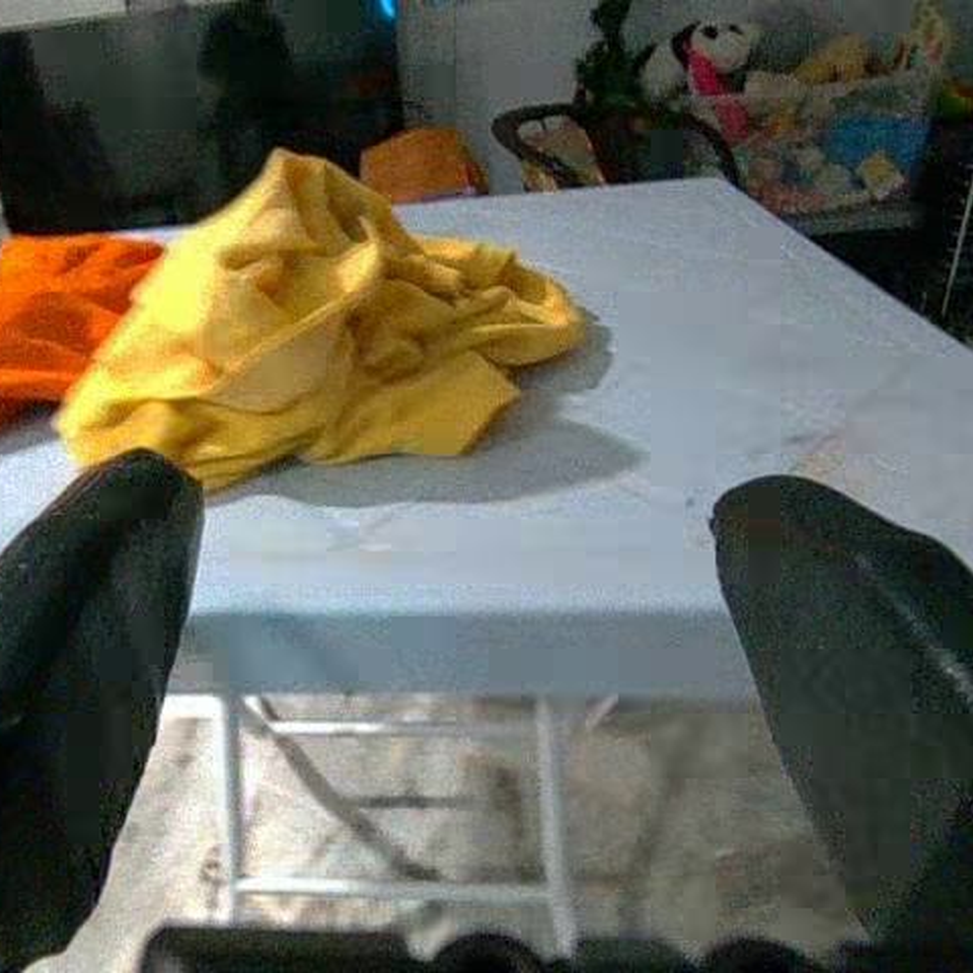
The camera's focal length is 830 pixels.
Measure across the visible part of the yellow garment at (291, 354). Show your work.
Actual span ≈ 16.5 cm
Edges: (156, 268), (448, 455)
Apparent span = √((448 − 156)² + (455 − 268)²) = 347 px
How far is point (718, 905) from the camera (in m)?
0.906
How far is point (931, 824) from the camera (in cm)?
6.6
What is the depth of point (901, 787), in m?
0.069
